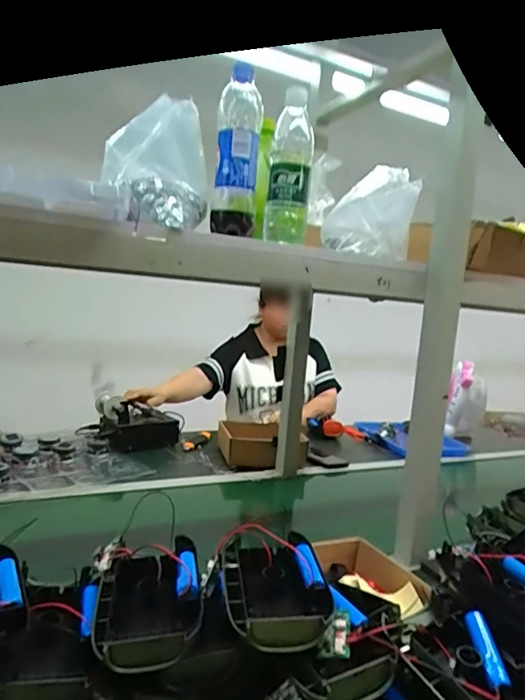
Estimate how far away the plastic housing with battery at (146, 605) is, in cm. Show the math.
Edges: (147, 544), (146, 672)
Actual size ≈ 12.5 cm
Apparent size = √((147 − 146)² + (672 − 544)²) = 128 px
Focal length ≈ 510 px
Distance from the camera = focal length × actual size ÷ apparent size = 510 × 12.5 ÷ 128 = 49.8 cm
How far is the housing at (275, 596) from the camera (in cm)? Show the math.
Edges: (261, 525), (261, 652)
Actual size ≈ 12.5 cm
Apparent size = 652 − 525 = 127 px
Distance from the camera = focal length × actual size ÷ apparent size = 510 × 12.5 ÷ 127 = 50.2 cm
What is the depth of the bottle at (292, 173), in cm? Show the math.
Edges: (299, 85), (282, 243)
Actual size ≈ 23.7 cm
Apparent size = √((299 − 282)² + (243 − 85)²) = 159 px
Distance from the camera = focal length × actual size ÷ apparent size = 510 × 23.7 ÷ 159 = 76.0 cm
